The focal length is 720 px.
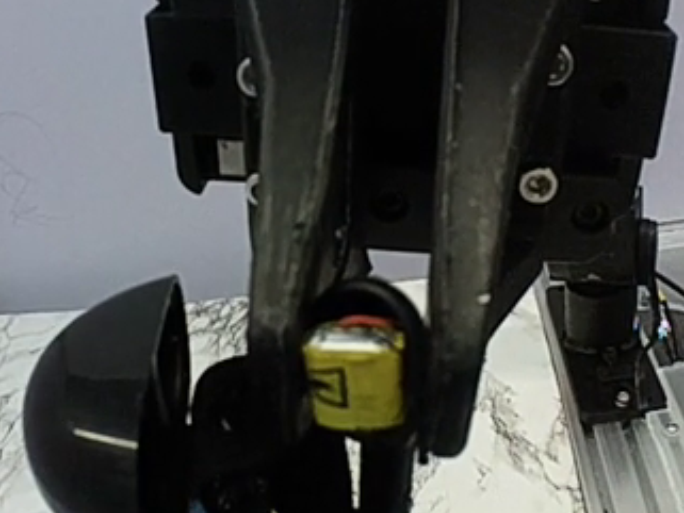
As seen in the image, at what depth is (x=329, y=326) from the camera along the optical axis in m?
0.07

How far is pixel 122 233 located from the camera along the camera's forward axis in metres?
0.84

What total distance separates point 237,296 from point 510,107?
793 mm

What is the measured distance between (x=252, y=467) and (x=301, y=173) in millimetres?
33

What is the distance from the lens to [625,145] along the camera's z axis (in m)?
0.13

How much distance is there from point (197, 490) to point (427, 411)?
1.06 inches

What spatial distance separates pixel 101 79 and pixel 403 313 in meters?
0.77

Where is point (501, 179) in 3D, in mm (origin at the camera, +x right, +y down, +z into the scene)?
(17, -8, 76)

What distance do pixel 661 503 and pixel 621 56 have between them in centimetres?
39.7

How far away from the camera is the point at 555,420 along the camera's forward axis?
0.52m

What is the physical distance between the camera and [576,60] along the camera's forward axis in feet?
0.41

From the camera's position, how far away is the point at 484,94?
0.08 m

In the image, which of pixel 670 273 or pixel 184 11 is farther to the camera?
pixel 670 273

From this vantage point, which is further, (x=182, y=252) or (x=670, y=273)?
(x=182, y=252)

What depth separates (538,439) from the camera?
1.658 ft

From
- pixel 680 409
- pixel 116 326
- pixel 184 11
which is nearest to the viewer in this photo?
pixel 116 326

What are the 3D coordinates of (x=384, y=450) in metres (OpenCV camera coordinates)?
(0.005, 0.020, 0.074)

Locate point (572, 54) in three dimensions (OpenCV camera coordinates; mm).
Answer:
(43, -36, 124)

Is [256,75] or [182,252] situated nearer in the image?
[256,75]

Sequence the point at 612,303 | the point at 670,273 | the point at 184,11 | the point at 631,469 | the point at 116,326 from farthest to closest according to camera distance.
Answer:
the point at 670,273 → the point at 612,303 → the point at 631,469 → the point at 184,11 → the point at 116,326

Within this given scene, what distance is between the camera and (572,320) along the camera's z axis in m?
0.57

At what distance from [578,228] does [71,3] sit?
72.7 cm

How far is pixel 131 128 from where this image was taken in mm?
777
